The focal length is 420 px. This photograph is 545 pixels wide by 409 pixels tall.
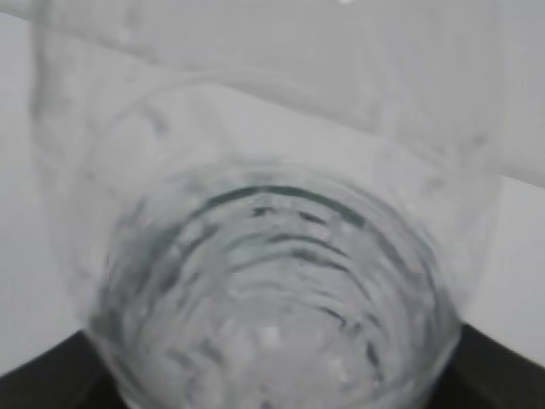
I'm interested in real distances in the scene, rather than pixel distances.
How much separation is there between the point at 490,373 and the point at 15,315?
0.873 ft

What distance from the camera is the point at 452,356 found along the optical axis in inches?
2.99

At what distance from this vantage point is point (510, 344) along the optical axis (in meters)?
0.263

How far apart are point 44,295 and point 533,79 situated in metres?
0.415

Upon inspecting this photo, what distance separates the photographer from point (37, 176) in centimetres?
35.4

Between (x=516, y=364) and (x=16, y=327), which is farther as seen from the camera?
(x=16, y=327)

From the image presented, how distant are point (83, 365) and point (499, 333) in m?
0.271

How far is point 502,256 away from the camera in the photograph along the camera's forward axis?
0.323 metres

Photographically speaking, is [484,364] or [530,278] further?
[530,278]

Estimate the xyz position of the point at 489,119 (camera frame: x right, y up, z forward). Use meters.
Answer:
(0.205, 0.067, 0.401)

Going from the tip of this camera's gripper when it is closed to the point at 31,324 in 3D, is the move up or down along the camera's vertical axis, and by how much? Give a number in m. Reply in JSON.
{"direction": "down", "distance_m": 0.053}

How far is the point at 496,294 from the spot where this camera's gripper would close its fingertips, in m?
0.236

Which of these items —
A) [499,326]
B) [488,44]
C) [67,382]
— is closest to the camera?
[67,382]

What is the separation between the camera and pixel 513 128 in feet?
1.302

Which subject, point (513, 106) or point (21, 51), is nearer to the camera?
point (513, 106)

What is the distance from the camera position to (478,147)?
418 millimetres

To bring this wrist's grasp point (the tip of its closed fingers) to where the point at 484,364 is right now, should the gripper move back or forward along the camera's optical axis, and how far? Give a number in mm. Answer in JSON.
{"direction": "back", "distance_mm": 51}

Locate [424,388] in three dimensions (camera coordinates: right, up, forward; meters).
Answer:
(0.030, -0.039, 0.083)

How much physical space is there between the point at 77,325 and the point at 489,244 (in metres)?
0.301

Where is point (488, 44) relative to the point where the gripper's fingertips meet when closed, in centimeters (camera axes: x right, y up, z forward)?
(18.8, 15.2, 24.6)

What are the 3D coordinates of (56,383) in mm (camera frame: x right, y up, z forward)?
(-34, -30, 65)

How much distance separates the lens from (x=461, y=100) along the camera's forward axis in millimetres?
400

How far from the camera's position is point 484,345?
77mm

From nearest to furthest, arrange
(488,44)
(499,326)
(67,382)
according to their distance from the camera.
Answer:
(67,382) < (499,326) < (488,44)

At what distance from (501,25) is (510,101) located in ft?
0.229

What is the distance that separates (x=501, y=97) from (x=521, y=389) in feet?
1.261

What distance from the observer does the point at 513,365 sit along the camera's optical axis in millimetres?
70
